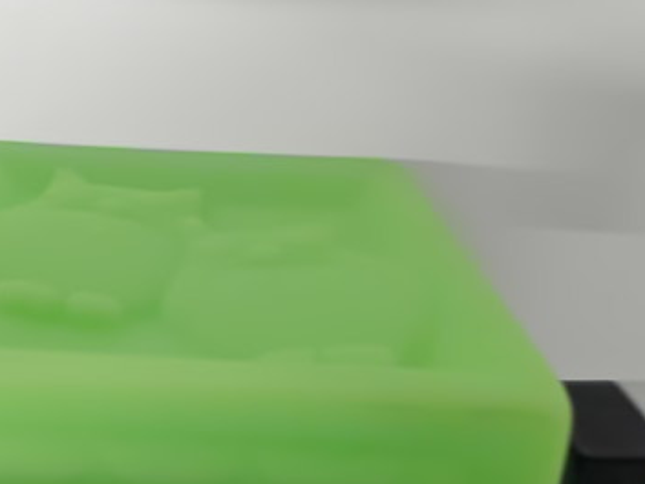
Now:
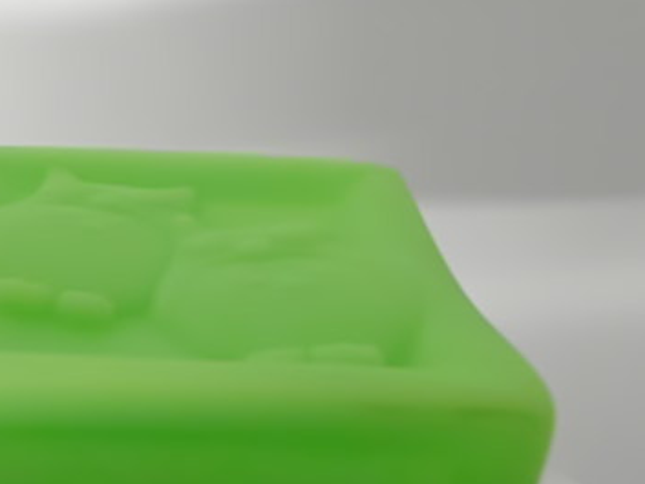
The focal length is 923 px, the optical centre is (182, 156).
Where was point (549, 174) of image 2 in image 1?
out of view
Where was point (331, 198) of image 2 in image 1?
moved
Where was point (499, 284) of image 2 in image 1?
out of view
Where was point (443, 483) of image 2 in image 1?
moved
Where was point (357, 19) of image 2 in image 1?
out of view
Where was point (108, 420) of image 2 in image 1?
moved
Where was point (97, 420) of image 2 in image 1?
moved
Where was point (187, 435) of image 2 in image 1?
moved
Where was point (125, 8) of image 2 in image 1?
out of view
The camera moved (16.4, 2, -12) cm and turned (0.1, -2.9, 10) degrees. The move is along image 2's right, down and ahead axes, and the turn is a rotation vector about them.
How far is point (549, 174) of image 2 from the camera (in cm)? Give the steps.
Match in image 1: out of view, so can't triangulate
Estimated depth ≈ 23.7 cm
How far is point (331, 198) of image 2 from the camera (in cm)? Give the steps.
Match in image 1: it moved, so can't triangulate
Estimated depth ≈ 10.1 cm
